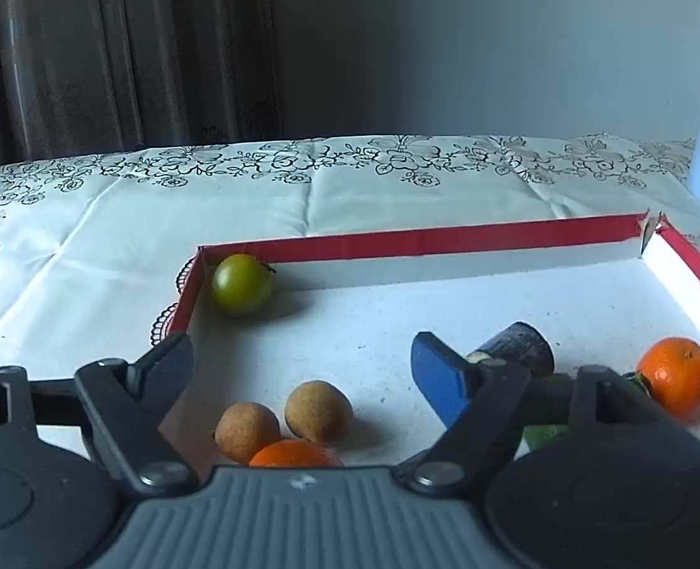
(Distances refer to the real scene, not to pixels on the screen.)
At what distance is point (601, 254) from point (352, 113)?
94.9cm

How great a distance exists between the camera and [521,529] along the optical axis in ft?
0.170

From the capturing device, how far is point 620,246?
0.972 ft

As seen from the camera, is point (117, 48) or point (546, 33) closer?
point (117, 48)

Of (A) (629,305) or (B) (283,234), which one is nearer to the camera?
(A) (629,305)

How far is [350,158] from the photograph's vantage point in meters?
0.467

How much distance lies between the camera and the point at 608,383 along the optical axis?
88 millimetres

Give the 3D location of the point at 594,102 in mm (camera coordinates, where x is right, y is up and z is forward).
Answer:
(546, 375, 869)

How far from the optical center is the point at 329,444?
0.612ft

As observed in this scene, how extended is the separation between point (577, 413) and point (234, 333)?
0.204m

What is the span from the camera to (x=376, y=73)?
41.40 inches

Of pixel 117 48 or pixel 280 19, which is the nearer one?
pixel 117 48

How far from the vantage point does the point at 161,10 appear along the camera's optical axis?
0.711 m

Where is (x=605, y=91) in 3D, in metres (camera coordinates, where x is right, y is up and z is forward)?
(0.567, 0.393, 0.843)

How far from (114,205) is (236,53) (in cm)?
84.6

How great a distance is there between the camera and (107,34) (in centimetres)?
64.1

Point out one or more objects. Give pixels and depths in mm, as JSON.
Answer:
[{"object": "red tray", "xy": [417, 240], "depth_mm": 282}, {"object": "brown fruit", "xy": [318, 411], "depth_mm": 184}]

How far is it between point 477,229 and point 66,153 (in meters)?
0.646
